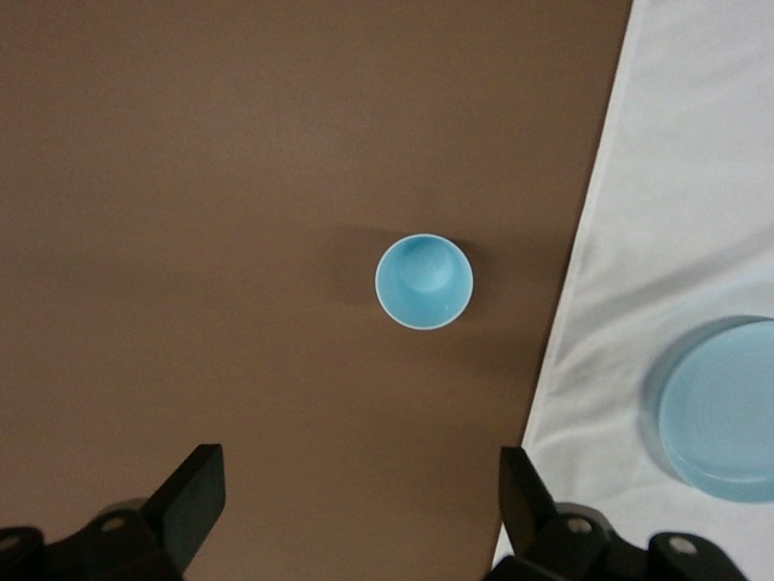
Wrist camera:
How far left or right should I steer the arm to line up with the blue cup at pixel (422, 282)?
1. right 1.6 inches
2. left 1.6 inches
1
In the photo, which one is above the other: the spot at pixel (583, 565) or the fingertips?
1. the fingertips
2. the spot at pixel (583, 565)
1
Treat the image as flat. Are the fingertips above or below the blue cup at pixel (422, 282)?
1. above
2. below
2
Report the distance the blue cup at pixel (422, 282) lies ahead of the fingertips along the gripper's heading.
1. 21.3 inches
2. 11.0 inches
2
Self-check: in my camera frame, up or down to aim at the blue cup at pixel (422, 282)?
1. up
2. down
1
